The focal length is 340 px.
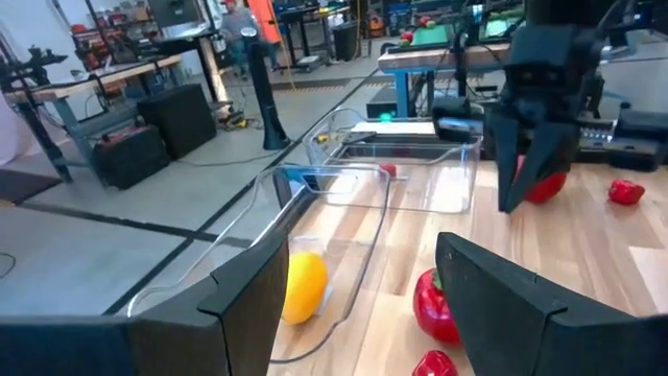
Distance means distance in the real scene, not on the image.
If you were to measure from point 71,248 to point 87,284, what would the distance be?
524mm

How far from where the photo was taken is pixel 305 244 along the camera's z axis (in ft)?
1.494

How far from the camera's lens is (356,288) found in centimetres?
37.6

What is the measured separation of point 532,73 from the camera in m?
0.264

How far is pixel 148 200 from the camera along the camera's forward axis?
8.568 feet

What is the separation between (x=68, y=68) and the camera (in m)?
3.171

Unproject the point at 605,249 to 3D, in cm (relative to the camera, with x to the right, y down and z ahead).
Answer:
(29.7, 6.4, 36.8)

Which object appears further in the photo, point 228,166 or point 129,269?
point 228,166

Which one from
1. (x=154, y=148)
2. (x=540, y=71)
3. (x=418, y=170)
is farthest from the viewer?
(x=154, y=148)

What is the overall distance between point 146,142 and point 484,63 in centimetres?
274.9

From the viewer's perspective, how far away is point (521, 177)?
270mm

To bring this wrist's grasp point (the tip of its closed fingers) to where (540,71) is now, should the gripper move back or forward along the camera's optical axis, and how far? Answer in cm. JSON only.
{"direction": "forward", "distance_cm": 14.8}

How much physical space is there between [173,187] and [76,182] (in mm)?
1212

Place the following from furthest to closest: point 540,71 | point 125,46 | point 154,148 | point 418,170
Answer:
point 125,46 → point 154,148 → point 418,170 → point 540,71

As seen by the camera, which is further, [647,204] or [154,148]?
[154,148]

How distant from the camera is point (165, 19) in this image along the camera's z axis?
11.017 ft

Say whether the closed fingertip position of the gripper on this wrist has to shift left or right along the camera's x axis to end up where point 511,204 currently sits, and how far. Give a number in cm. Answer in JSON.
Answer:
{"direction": "right", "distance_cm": 12.9}

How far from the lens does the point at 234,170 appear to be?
2825 mm

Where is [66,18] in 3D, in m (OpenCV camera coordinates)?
(-2.794, -1.785, 3.463)

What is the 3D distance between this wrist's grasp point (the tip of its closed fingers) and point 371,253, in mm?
319

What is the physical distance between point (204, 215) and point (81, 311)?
2.766 feet

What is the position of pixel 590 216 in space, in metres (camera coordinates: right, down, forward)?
(0.316, 0.032, 0.416)

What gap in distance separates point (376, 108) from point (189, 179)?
169.6cm

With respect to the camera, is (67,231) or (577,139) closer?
(577,139)

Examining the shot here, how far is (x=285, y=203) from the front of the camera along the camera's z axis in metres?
0.540

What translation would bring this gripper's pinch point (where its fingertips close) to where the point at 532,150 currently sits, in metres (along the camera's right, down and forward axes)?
(0.149, -0.051, 0.163)

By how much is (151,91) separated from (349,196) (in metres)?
3.648
